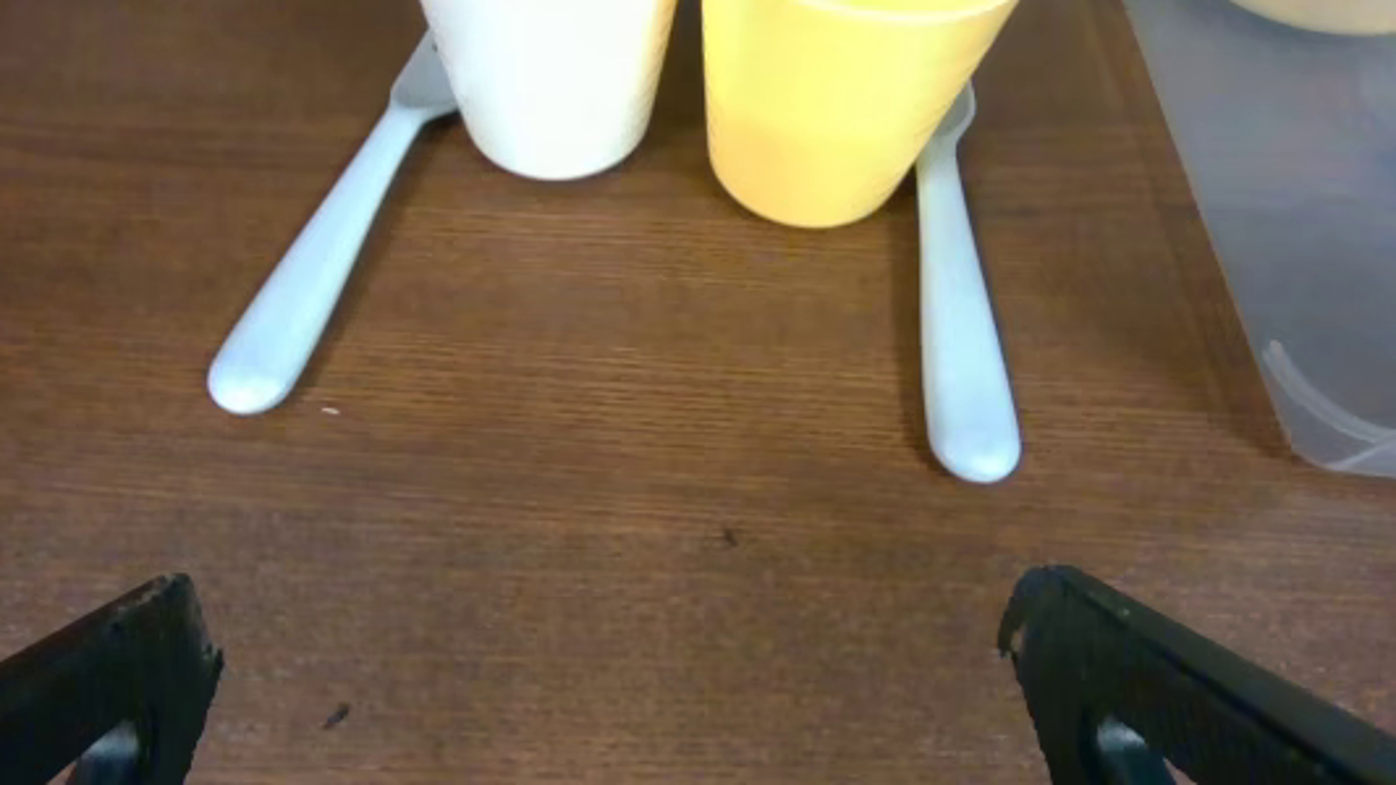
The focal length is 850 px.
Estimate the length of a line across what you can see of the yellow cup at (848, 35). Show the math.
Real size ≈ 6.4 cm
Endpoints: (705, 35), (993, 35)
Apparent size = 993 − 705 = 288 px
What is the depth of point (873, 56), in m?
0.18
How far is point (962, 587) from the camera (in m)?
0.19
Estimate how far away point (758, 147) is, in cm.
22.1
